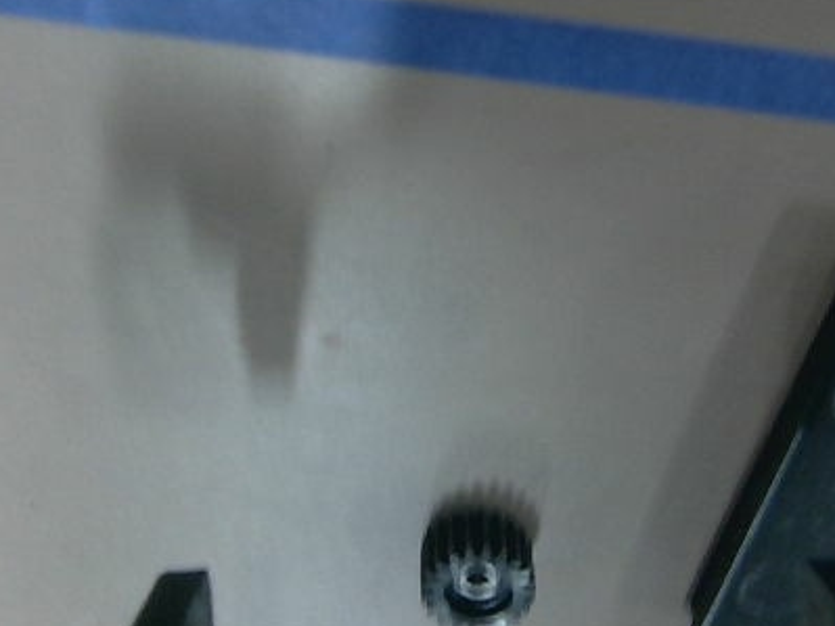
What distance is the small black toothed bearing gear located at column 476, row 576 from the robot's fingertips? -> I'd put it at 0.025 m.
